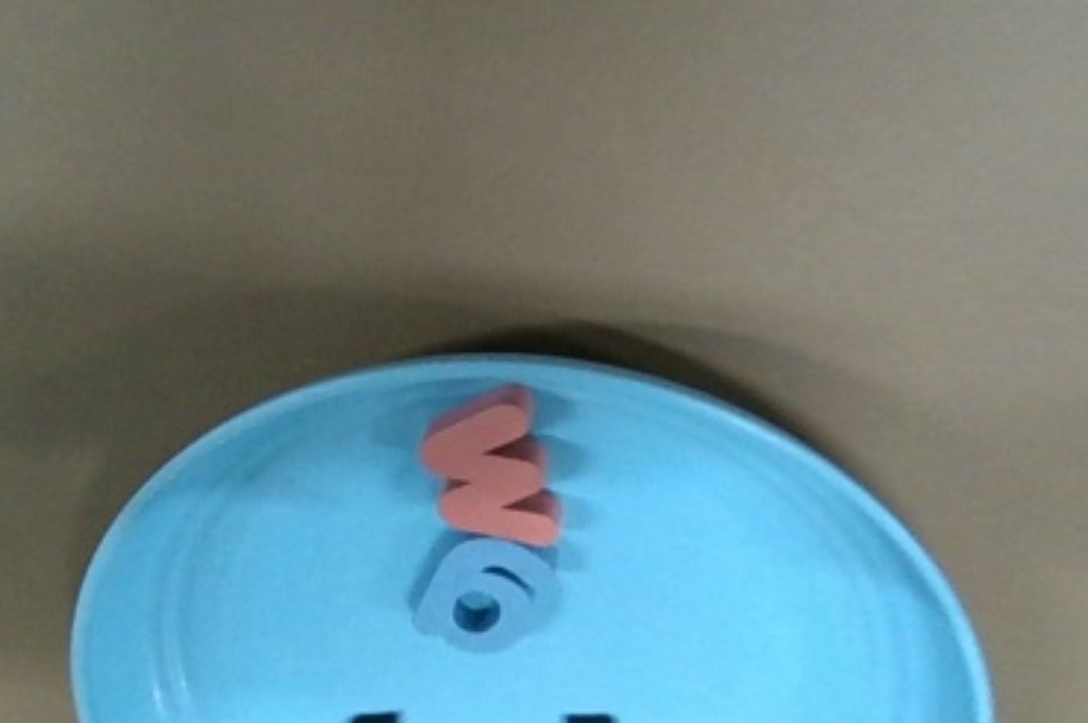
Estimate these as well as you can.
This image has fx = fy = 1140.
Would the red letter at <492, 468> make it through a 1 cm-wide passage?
No
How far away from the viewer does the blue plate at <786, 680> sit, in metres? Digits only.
0.255
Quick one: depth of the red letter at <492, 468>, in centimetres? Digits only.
22.7
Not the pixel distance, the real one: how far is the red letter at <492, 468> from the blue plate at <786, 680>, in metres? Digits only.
0.087
